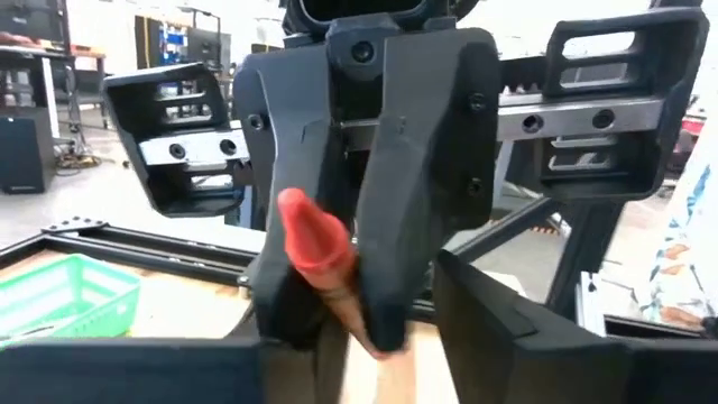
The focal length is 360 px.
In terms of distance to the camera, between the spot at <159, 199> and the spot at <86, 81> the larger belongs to the spot at <86, 81>.
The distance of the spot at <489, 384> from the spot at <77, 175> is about 158.9 in.
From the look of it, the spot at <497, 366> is 2.6 in from the camera.
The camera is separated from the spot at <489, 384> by 2.7 in.
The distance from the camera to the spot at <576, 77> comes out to 4.6 in.
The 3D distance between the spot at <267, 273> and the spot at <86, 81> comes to 227.0 in.
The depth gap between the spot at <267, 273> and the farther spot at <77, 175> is 123.2 in.
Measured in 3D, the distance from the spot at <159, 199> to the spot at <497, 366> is 5.3 in.
